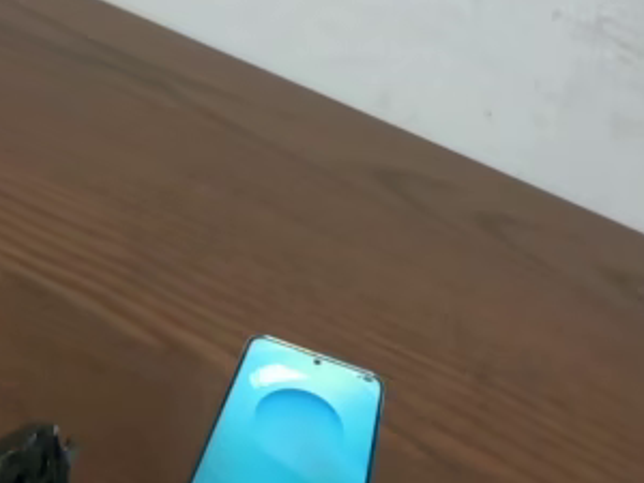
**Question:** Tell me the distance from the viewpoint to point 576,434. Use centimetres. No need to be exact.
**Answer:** 37 cm

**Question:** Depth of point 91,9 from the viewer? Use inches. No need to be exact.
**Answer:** 24 in

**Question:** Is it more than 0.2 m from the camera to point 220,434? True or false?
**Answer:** True

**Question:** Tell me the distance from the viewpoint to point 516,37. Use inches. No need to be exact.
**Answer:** 22 in

